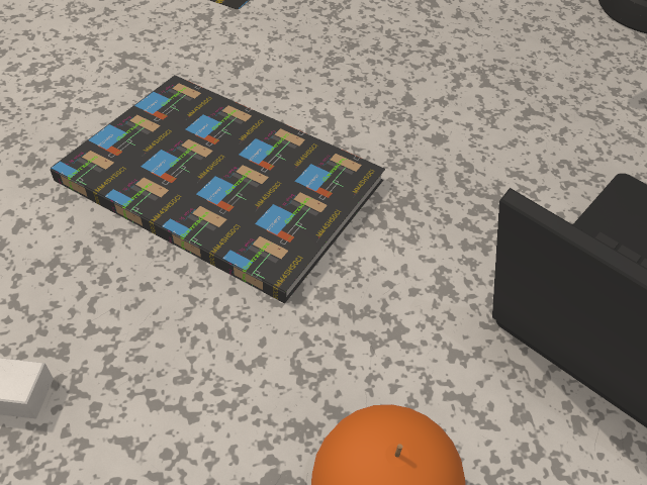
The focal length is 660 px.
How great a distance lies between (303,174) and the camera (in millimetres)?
532

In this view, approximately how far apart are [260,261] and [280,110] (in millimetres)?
188

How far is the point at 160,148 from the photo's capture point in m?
0.543

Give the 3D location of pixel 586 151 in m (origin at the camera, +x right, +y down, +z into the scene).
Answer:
(0.240, -0.083, 0.589)

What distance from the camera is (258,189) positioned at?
1.700ft

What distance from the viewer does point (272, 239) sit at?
19.11 inches

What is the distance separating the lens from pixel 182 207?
0.502 metres

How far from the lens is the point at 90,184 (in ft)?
1.683

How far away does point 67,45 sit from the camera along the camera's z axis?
2.135 feet

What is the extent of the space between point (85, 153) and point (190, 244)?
0.131 meters

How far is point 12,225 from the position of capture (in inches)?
19.71

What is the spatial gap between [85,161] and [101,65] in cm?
14.9

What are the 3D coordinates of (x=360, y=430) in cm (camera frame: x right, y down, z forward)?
(1.9, 9.6, 33.3)

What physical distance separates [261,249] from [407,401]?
15.1 centimetres
